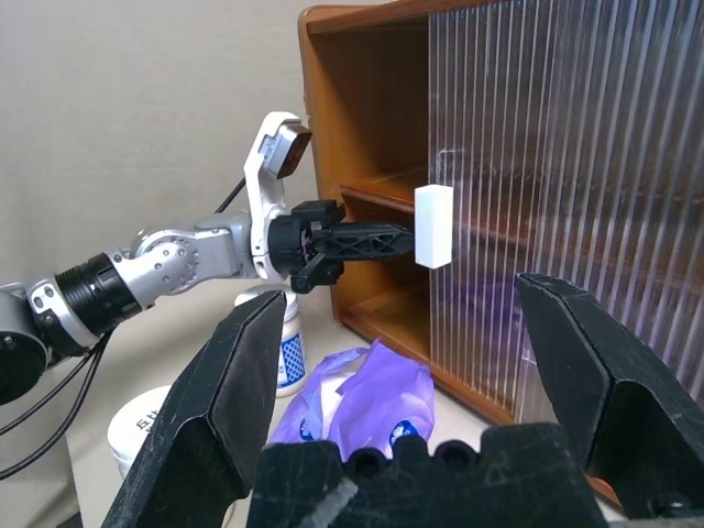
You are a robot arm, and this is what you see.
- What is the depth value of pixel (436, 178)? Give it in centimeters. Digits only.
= 29.9
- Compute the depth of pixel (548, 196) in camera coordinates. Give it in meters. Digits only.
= 0.242
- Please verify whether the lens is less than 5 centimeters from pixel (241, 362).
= No.
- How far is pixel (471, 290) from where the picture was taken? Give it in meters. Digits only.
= 0.304
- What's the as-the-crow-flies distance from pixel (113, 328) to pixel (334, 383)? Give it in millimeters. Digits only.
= 173
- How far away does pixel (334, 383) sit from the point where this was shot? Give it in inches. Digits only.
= 10.2
